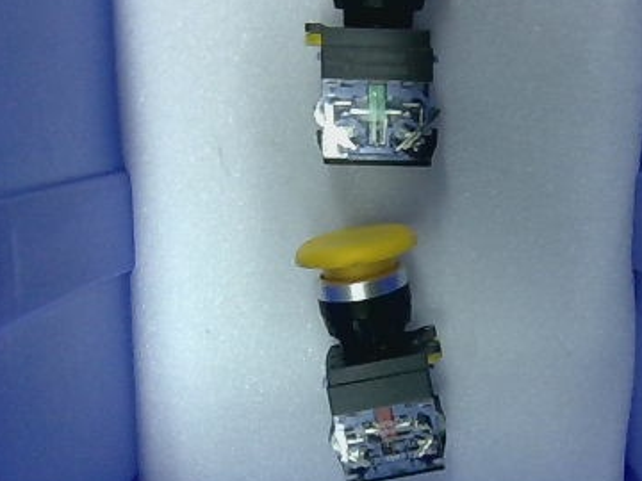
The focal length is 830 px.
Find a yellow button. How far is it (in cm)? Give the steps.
Pixel: (359, 253)
Endpoints: (296, 262), (413, 246)
Apparent size = √((413 − 296)² + (262 − 246)²) = 118 px
Physical size ≈ 3.6 cm
Distance from the camera = focal length × physical size ÷ apparent size = 830 × 3.6 ÷ 118 = 25.3 cm
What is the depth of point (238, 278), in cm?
28.2
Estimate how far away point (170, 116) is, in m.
0.271
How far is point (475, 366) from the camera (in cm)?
28.9
